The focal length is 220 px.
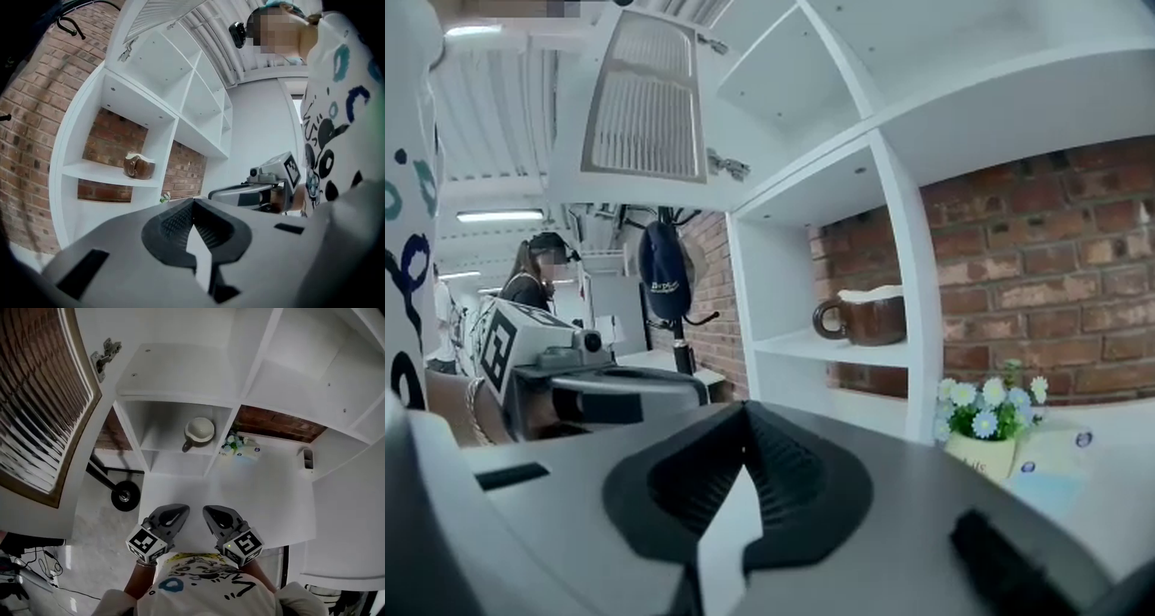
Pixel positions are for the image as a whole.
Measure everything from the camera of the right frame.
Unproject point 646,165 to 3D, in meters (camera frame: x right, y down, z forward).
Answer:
(-0.197, -0.232, 0.284)

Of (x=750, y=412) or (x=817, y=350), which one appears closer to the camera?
(x=750, y=412)

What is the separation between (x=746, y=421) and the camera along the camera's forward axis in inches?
4.00

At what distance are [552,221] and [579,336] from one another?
3965 mm

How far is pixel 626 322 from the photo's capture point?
190.3cm

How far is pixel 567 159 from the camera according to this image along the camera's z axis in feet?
0.664

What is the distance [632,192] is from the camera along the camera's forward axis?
0.272 metres

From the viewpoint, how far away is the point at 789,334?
455 millimetres

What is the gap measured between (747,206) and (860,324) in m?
0.261

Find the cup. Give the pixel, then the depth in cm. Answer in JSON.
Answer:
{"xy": [871, 315], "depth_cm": 25.6}

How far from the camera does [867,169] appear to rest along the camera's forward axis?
25.6cm

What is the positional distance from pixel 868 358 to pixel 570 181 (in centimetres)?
46.1

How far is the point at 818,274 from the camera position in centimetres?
63.0

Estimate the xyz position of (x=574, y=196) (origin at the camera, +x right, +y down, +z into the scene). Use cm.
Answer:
(-26.8, -15.3, 21.5)

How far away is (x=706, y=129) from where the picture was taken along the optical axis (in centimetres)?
35.6

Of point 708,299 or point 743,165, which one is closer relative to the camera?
point 743,165

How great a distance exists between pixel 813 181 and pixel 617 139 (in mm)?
322

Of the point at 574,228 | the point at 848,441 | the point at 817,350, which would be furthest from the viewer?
the point at 574,228
